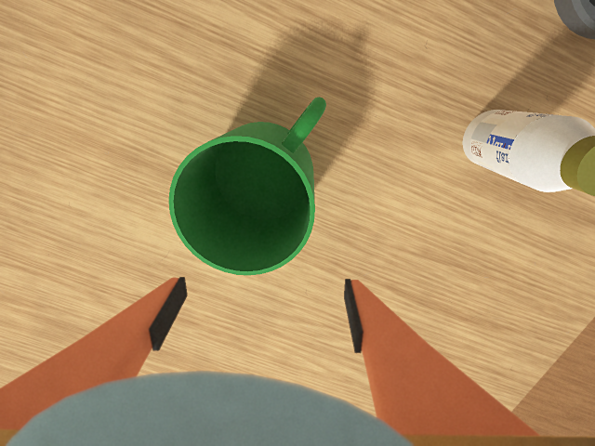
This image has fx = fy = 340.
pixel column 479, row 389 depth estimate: 6 cm
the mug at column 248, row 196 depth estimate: 31 cm
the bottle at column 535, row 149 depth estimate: 20 cm
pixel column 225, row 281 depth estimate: 35 cm
